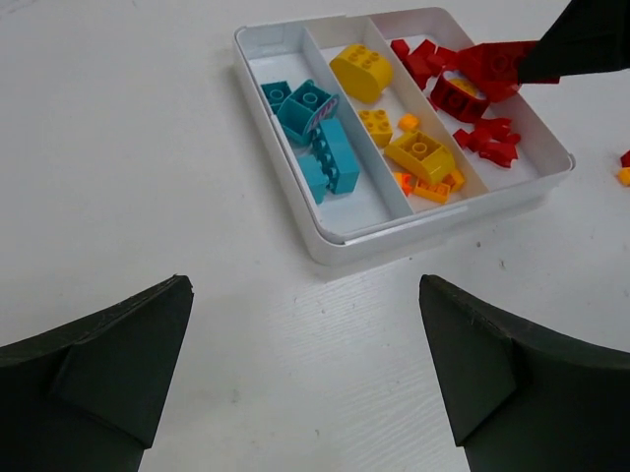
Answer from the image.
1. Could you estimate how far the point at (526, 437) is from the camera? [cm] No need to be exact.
Roughly 8 cm from the viewpoint.
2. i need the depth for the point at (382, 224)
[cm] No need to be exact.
Close to 30 cm.
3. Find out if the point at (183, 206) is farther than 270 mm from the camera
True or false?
true
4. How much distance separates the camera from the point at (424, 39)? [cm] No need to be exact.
Estimated at 45 cm.
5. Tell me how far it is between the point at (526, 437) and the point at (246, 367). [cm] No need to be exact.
I'd say 23 cm.
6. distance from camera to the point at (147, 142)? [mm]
I'd estimate 365 mm.
